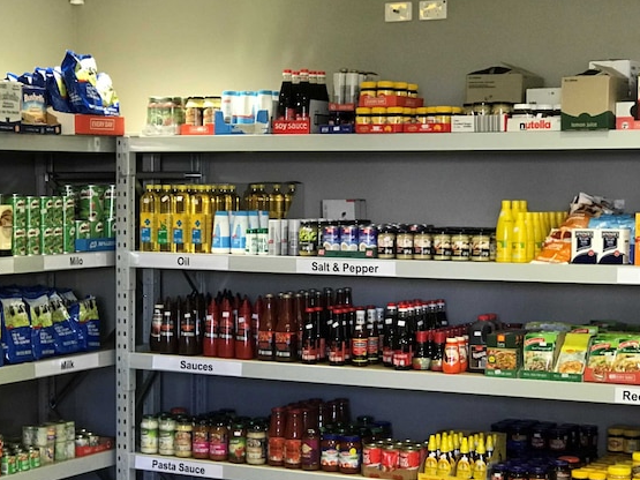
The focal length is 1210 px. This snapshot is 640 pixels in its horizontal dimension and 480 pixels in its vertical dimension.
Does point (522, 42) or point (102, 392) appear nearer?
point (522, 42)

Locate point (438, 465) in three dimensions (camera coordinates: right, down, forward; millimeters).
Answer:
(490, 931, 5017)

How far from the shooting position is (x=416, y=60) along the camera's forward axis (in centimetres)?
554

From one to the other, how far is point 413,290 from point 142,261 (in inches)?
49.9

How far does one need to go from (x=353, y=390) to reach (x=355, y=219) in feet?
2.70

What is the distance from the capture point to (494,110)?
16.4 feet

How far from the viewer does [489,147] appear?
16.0 ft

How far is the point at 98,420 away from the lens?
6313 millimetres

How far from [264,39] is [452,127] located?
1.31m

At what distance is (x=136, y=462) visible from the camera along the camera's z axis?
570cm

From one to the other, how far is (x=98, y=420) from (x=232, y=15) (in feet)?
7.22

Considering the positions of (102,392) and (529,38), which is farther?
(102,392)

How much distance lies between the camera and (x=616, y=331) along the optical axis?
4.88 m

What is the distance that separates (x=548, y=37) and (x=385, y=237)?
1118 mm

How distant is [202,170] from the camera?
6043 millimetres

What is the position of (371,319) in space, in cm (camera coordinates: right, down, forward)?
(23, 34, 529)

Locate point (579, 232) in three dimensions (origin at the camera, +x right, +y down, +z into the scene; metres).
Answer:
(1.00, -0.03, 4.76)

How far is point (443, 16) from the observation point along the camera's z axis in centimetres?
547

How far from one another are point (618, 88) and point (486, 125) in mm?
531

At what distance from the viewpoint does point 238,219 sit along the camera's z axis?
17.9 ft
